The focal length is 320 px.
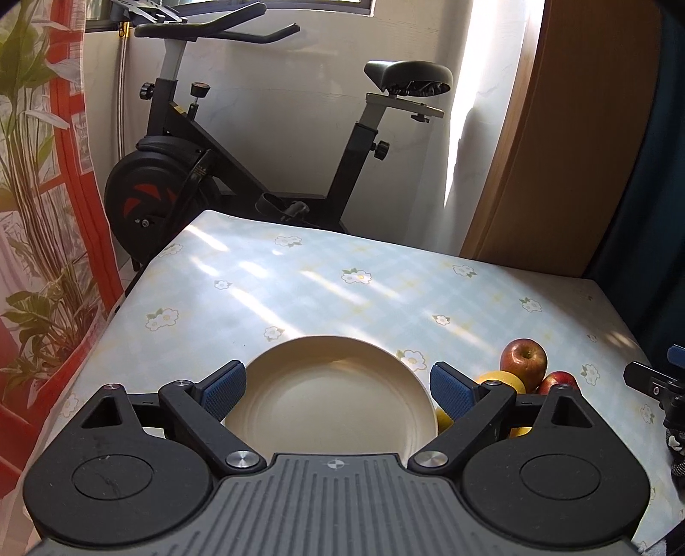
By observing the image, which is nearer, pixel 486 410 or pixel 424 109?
pixel 486 410

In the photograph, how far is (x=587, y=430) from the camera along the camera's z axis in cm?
5.4

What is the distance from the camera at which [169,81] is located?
0.645 metres

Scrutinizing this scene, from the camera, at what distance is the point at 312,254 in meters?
0.508

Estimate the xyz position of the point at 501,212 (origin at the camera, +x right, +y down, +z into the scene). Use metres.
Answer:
(0.305, -0.143, 0.530)

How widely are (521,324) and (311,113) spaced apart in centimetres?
92.2

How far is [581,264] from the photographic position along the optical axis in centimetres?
58.4

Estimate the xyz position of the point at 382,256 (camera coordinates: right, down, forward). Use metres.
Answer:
(0.073, -0.055, 0.532)

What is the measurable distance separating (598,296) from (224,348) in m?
0.732

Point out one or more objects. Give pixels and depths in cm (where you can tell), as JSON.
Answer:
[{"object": "orange floral curtain", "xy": [47, 214]}, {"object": "table", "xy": [343, 282], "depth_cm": 46.3}, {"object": "exercise bike", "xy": [230, 163], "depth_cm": 81.1}, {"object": "cream plate", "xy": [334, 385], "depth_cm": 32.5}]

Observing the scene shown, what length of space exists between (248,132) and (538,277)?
3.330 feet

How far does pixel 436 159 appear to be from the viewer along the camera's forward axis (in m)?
0.928

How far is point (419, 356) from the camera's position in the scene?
1.230 feet

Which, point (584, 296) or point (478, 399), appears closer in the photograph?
point (478, 399)

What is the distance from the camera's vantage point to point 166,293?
0.396m

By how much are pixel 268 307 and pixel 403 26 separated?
97.5 centimetres

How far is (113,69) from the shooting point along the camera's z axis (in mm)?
740

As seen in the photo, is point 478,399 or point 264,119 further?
point 264,119
